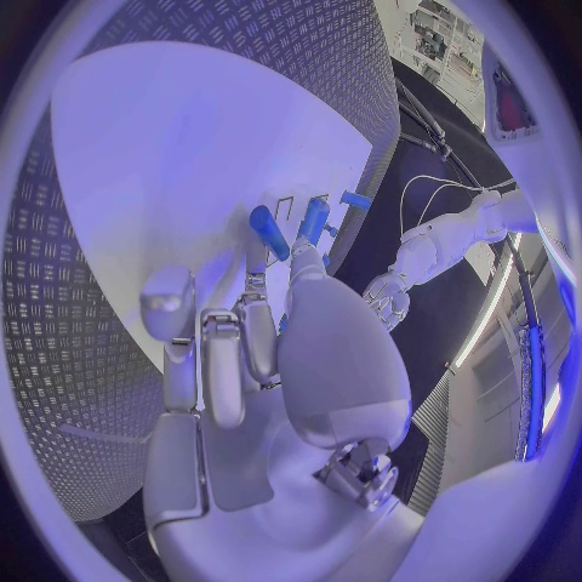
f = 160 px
When you look at this photo, can you tell me which of the two, pixel <315, 218> or pixel <154, 255>, is positioned farther away from the camera that took it? Reply in plain English.
=> Comparing pixel <154, 255> and pixel <315, 218>, the more distant object is pixel <315, 218>.
Do you think pixel <351, 135> or pixel <412, 327> is closer to the camera? Reply in plain English.
=> For pixel <351, 135> versus pixel <412, 327>, closer to the camera is pixel <351, 135>.
Does pixel <147, 338> or pixel <312, 222> sit farther from the camera? Reply in plain English.
=> Between pixel <147, 338> and pixel <312, 222>, the more distant from the lens is pixel <312, 222>.
Camera distance of pixel <152, 403>, in cm? Reply in plain English.
=> The distance between the lens and pixel <152, 403> is 12.4 centimeters.
Determine the distance from pixel <351, 135> to pixel <152, 403>. Give it in cm. Reply in plain English.
=> Pixel <152, 403> lies at a distance from pixel <351, 135> of about 33.9 centimeters.
